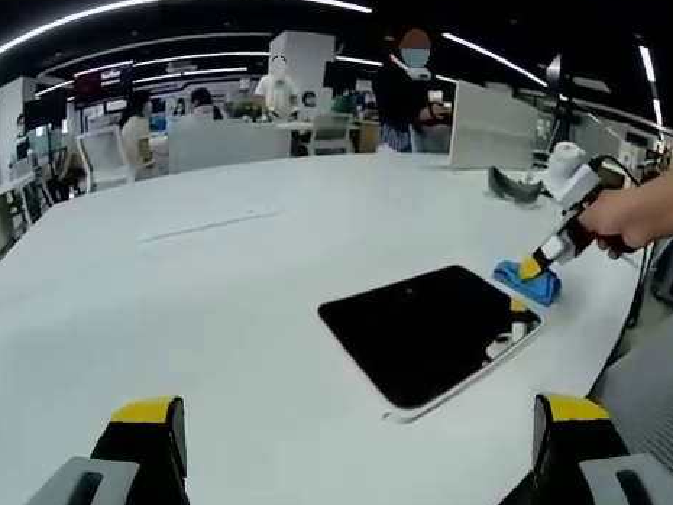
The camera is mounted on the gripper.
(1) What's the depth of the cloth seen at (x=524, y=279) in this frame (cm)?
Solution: The depth is 38 centimeters.
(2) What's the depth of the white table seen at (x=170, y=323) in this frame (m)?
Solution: 0.34 meters from the camera.
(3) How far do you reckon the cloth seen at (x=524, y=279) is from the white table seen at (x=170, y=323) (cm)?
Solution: Straight line: 48 centimeters.
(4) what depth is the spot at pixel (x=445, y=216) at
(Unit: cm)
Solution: I'd say 67 centimeters.
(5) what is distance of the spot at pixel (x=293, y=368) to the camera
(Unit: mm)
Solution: Its depth is about 277 millimeters.
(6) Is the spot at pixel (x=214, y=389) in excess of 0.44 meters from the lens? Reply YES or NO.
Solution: NO
